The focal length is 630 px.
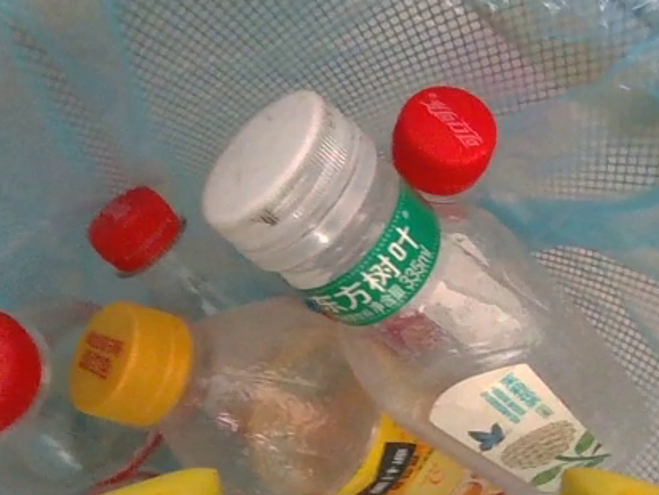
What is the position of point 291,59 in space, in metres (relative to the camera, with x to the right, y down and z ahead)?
(-0.013, -0.063, 0.216)

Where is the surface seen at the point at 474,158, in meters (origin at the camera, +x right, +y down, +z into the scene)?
(0.041, -0.025, 0.174)

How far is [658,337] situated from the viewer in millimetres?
193

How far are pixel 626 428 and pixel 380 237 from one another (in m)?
0.11

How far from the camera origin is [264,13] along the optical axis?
197mm

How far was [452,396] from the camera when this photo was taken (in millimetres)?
165

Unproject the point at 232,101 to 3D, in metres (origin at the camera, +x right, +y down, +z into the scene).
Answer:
(-0.033, -0.050, 0.221)

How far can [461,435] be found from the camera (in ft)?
0.57

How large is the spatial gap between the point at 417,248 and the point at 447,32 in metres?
0.08

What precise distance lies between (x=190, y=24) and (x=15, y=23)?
0.04 metres

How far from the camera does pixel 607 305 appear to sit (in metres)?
0.21

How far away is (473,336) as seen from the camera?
159 mm

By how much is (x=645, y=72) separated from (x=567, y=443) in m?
0.11

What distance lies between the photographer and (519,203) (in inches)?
8.99

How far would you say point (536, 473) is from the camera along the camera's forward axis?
0.584 ft

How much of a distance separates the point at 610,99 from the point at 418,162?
0.06m

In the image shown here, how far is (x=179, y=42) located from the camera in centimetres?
19.2

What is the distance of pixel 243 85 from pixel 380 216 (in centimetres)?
9.9
